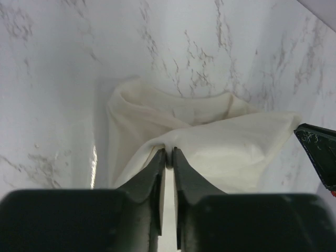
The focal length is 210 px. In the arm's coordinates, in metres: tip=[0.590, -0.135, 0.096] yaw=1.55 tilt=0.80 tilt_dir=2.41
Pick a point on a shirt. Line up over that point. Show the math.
Shirt: pixel (231, 152)
Where the gripper would land: (128, 127)
Offset right in the picture ~ 0.095 m
Offset up in the picture ~ -0.033 m
Picture right, in the arm's axes = (cos(yaw), sin(yaw)) = (cos(1.55), sin(1.55)) = (0.021, 1.000)
Picture up, in the arm's axes = (-sin(yaw), cos(yaw)) = (-1.000, 0.021)
Move = offset right * picture right + offset up * picture up = 0.095 * (0.021, 1.000) + (-0.033) * (-1.000, 0.021) = (0.035, 0.094) m
Goal = tip + move = (0.590, -0.135) + (0.035, 0.094) = (0.625, -0.041) m
Length of the move = sqrt(0.035**2 + 0.094**2) = 0.100 m
Already lined up (within 0.02 m)? 0.100 >= 0.02, so no
